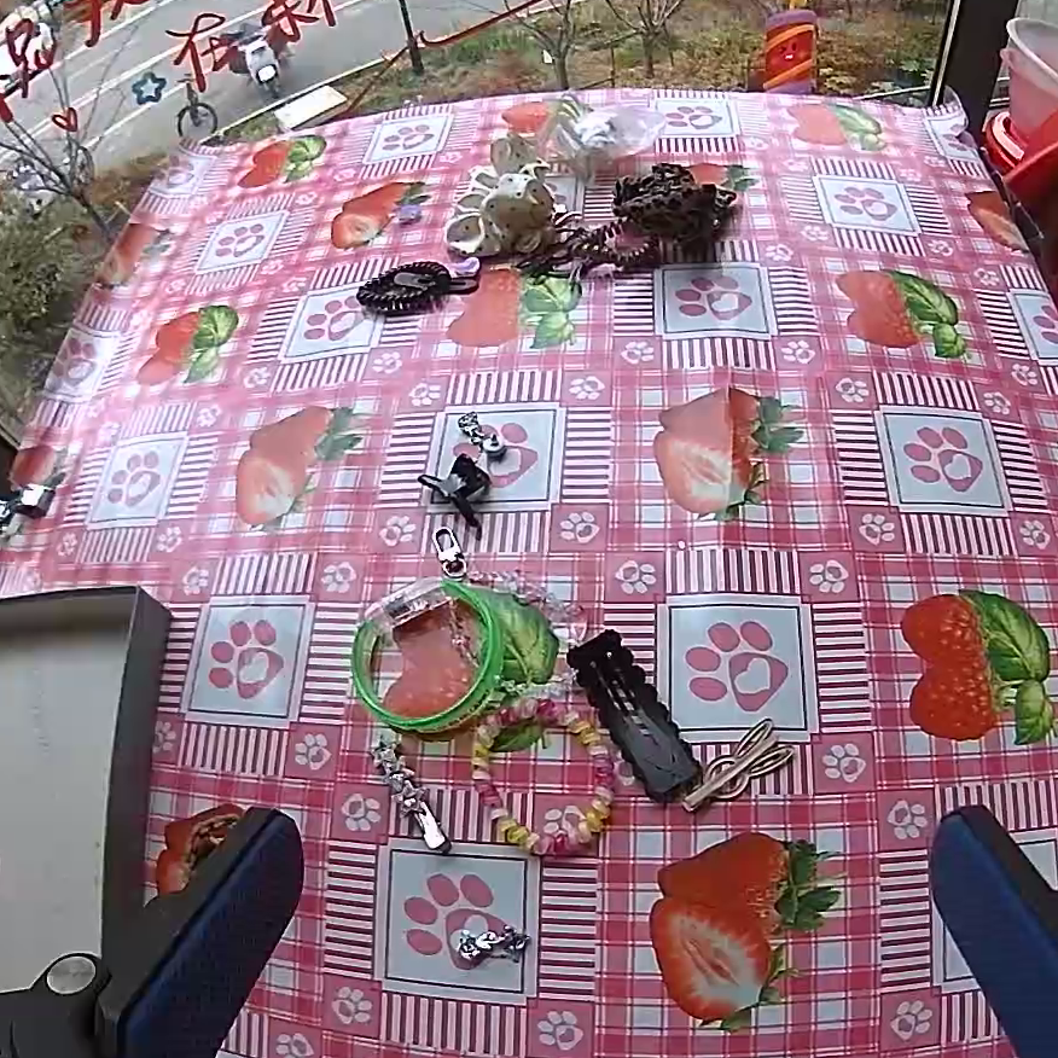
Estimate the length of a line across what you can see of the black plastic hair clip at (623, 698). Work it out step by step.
Physical span ≈ 8.2 cm
Edge pixels: (588, 640), (681, 791)
Span in pixels = √((681 - 588)² + (791 - 640)²) = 177 px
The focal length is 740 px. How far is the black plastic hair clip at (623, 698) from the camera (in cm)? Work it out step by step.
Distance from the camera = focal length · physical span / span in pixels = 740 · 8.2 / 177 = 34.3 cm
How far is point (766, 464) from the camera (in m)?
0.396
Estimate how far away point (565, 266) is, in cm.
47.2
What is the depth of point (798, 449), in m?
0.400
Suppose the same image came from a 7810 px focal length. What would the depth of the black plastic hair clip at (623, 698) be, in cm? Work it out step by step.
Distance from the camera = focal length · physical span / span in pixels = 7810 · 8.2 / 177 = 361.8 cm
